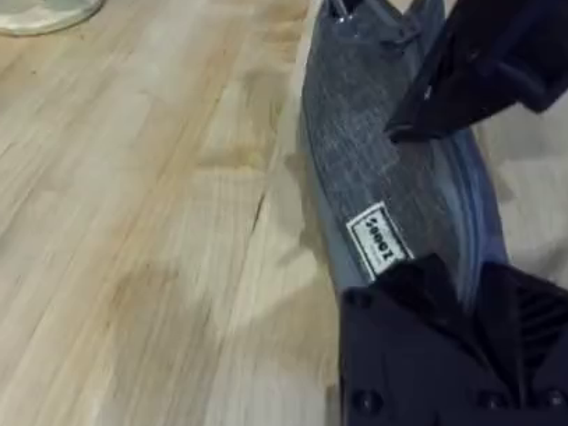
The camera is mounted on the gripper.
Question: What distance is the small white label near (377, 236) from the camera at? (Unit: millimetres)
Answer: 223

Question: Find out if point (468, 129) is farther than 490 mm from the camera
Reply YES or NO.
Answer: NO

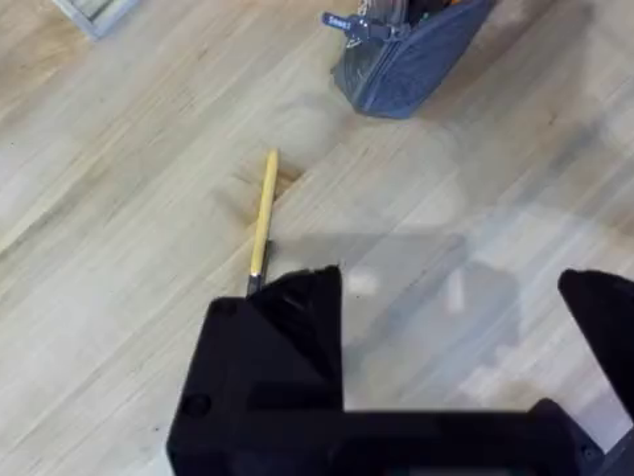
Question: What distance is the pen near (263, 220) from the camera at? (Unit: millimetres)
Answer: 428

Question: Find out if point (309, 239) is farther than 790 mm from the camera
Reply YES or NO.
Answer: NO

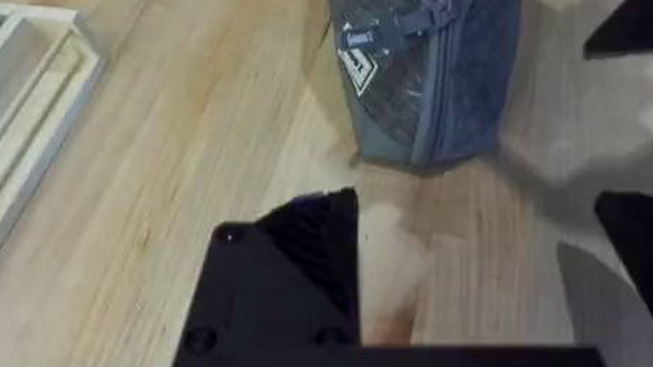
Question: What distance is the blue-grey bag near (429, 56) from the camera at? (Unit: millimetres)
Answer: 227

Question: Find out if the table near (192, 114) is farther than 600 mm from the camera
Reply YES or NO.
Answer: NO

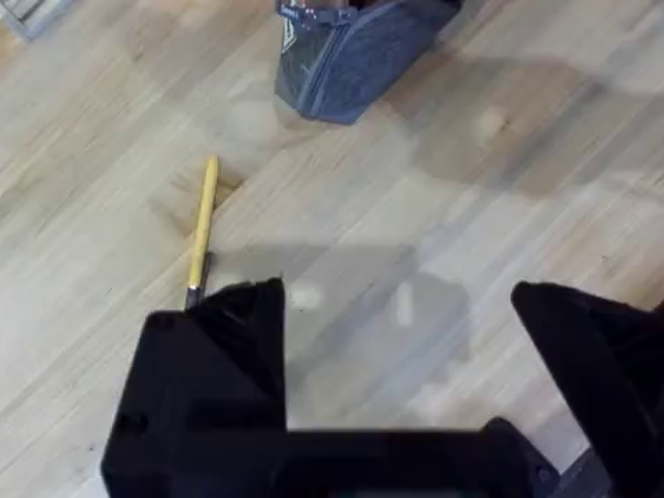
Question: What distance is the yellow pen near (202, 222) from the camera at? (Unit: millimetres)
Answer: 417

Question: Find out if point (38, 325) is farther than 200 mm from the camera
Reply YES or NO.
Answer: YES

